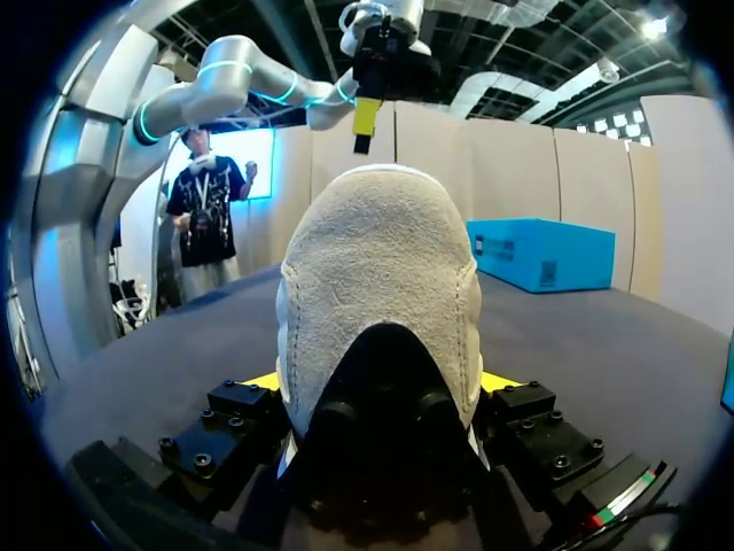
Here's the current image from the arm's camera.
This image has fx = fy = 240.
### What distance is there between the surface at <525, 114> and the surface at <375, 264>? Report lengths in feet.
20

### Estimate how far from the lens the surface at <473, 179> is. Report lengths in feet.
6

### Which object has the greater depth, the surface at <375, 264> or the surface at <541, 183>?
surface at <541, 183>

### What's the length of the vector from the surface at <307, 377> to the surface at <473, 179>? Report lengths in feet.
7

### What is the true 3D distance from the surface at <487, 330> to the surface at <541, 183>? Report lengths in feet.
6

